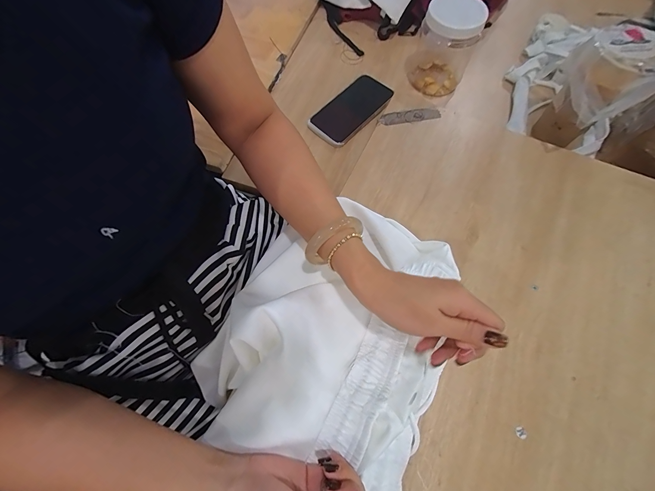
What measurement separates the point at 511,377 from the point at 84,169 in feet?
1.69

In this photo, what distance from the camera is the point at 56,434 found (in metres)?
0.25

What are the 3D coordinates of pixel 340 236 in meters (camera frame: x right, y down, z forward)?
(0.013, -0.009, 0.286)

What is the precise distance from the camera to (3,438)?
23.5 centimetres

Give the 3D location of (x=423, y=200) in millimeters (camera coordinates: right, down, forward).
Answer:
(140, -65, 425)

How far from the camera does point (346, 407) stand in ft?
1.00

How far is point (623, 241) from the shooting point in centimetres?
38.8

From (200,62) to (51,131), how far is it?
0.572 ft

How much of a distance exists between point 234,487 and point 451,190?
424 millimetres

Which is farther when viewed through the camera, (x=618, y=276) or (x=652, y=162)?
(x=652, y=162)

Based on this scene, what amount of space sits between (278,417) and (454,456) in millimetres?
188

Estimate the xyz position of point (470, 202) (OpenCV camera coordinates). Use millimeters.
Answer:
(205, -61, 419)

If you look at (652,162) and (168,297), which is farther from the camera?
(652,162)

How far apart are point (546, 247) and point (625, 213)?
0.13 m

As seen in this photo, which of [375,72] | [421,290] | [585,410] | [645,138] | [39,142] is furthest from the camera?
[375,72]

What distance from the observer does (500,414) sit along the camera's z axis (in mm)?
322

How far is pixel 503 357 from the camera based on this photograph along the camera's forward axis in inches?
13.39

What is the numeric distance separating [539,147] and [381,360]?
409mm

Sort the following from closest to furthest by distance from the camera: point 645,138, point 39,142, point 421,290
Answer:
point 421,290 → point 39,142 → point 645,138

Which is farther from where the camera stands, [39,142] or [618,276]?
[618,276]

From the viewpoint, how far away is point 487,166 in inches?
17.36

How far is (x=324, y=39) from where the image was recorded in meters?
0.62

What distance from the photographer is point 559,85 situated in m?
0.55
